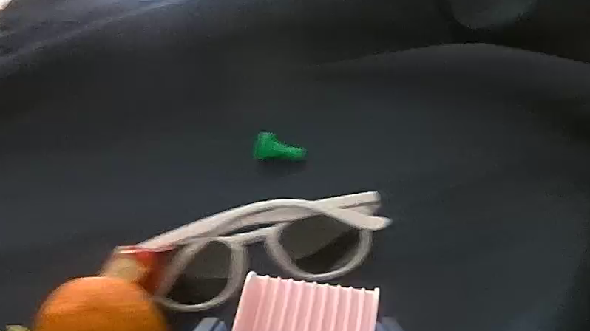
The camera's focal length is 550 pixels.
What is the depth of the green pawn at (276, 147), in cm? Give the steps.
True size ≈ 3.0 cm
Endpoints: (253, 146), (306, 150)
Apparent size = √((306 − 253)² + (150 − 146)²) = 53 px
Depth = focal length × true size ÷ apparent size = 550 × 3.0 ÷ 53 = 31.1 cm
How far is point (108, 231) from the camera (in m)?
0.29
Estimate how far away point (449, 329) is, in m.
0.22
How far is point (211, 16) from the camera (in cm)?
35.5
